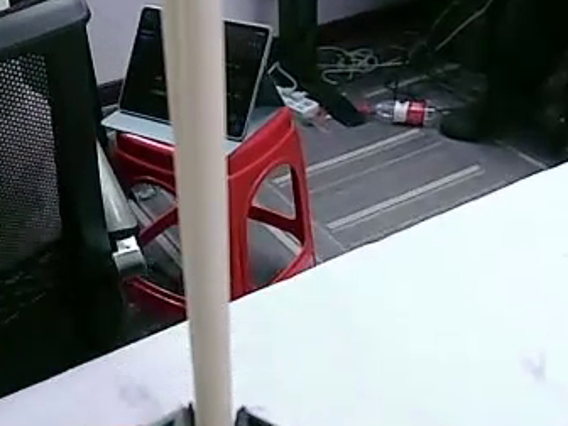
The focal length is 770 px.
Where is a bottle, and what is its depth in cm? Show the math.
Position in the image: (415, 114)
Edges: (374, 113), (438, 113)
Apparent size = 438 - 374 = 64 px
Actual size ≈ 16.1 cm
Distance = focal length · actual size / apparent size = 770 · 16.1 / 64 = 193.7 cm
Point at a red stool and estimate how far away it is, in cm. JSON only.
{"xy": [273, 147], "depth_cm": 119.3}
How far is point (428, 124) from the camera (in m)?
1.93
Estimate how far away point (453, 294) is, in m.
0.48
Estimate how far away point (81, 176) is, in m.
0.61
